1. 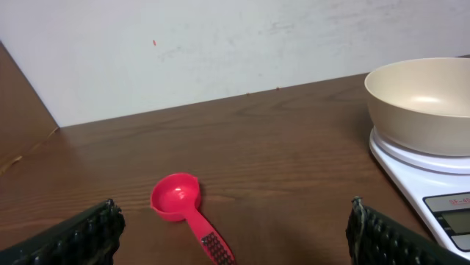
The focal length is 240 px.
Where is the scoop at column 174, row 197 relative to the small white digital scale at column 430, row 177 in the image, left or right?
Left
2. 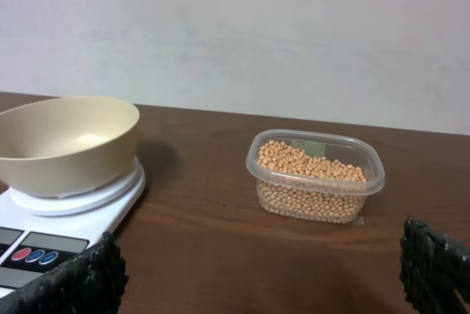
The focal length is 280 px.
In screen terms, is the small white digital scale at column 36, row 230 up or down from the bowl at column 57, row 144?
Down
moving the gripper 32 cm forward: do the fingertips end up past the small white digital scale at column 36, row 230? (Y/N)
Y
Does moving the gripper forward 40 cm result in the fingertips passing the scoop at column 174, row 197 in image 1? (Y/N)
Y
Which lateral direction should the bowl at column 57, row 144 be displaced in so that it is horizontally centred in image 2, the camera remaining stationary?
Right
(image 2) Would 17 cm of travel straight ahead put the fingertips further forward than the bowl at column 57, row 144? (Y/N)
N
